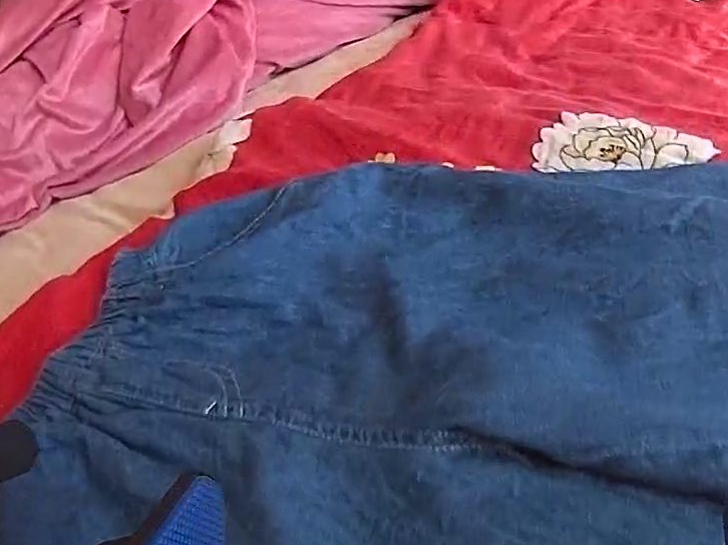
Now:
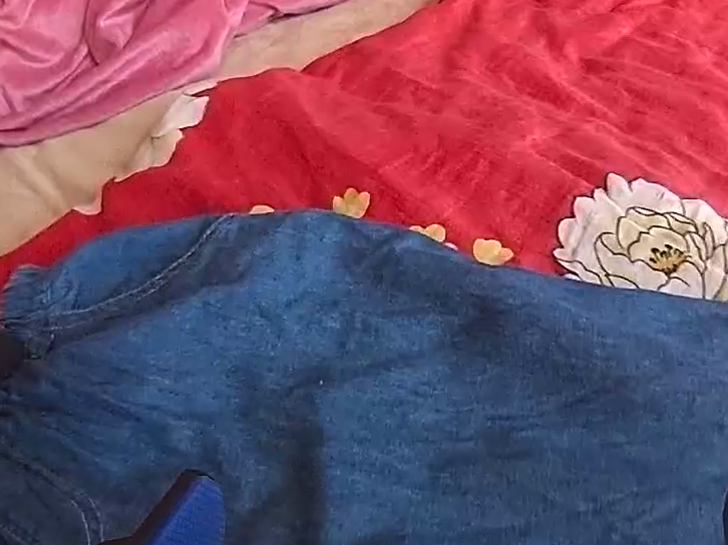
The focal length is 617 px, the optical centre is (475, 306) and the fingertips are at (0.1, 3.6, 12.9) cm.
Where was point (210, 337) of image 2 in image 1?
[298, 246]
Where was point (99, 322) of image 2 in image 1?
[207, 259]
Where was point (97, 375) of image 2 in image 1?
[217, 283]
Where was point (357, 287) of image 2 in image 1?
[398, 203]
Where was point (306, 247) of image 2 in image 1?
[358, 184]
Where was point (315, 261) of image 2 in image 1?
[366, 191]
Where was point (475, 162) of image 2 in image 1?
[465, 122]
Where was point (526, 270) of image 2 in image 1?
[515, 172]
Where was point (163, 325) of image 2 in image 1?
[263, 243]
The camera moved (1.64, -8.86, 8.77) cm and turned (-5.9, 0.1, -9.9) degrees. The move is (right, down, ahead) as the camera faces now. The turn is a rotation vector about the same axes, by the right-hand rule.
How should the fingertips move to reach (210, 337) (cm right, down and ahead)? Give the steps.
Same point in image 1: (298, 246)
Lens distortion: noticeable, but triangulation still works here
Corrected for the turn = (298, 246) rotated by (5.9, -0.1, 9.9) degrees = (312, 151)
Disparity in y = 151 - 337 = -186 px
Pixels from centre = 151 - 306 = -155 px
Depth = (focal length * move down - pixels from centre * move ahead) / disparity = (617 * (-8.86) - (-155) * 8.77) / (-186) = (-5466.62 - (-1359.35)) / (-186) = -4107.27 / (-186) = 22.1 cm
Right of the camera ≈ -10.2 cm
Down from the camera ≈ 1.2 cm
From the fingertips = (right, down, depth) - fingertips = (-10.2, 1.2, 22.1) - (0.1, 3.6, 12.9) = (-10.3, -2.4, 9.2) cm
Between the fingers? no
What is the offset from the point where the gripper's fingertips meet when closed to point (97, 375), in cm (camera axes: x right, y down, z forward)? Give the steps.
Same point in image 1: (217, 283)
Lens distortion: too large to triangulate
Depth ≈ 20.0 cm
Right of the camera ≈ -14.3 cm
Down from the camera ≈ 2.6 cm
From the fingertips = (right, down, depth) - fingertips = (-14.3, 2.6, 20.0) - (0.1, 3.6, 12.9) = (-14.4, -1.0, 7.1) cm
Between the fingers? no
